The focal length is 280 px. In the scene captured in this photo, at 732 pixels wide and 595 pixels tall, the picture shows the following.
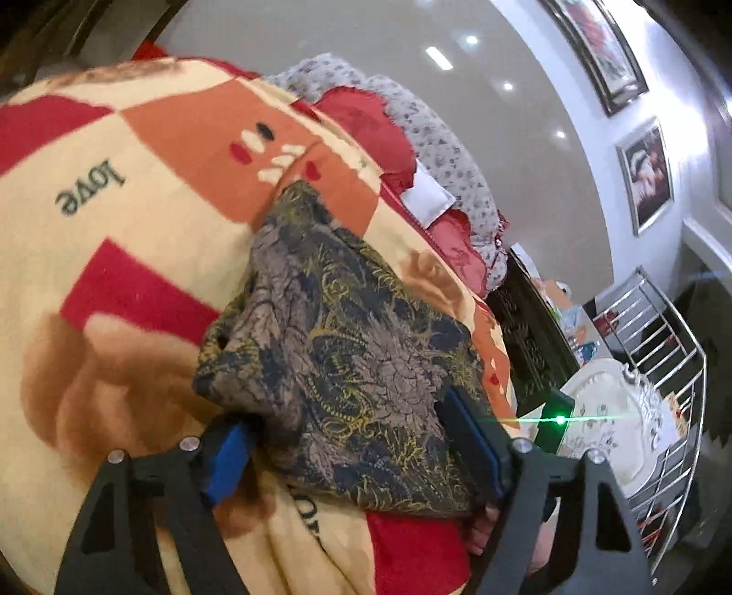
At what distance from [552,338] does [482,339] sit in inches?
33.55

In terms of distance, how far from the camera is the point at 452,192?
1.029 meters

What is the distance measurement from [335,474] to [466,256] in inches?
43.00

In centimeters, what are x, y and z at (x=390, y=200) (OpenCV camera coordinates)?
(6.6, -20.8, 49.1)

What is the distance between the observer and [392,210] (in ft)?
1.459

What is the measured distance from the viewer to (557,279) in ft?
5.506

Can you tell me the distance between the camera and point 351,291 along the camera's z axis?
0.258 m

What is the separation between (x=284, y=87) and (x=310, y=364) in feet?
3.418

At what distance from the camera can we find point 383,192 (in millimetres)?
481

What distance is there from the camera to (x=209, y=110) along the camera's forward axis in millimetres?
220

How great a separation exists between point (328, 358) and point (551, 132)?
1726mm

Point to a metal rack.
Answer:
[664,366]

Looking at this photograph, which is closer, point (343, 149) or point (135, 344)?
point (135, 344)

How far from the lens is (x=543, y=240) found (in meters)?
1.482

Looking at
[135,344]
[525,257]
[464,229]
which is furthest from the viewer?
[525,257]

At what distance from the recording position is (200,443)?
0.074 metres

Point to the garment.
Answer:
(348, 330)

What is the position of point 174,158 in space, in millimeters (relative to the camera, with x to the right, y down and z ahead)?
(-142, -121, 162)

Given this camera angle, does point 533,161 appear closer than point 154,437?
No
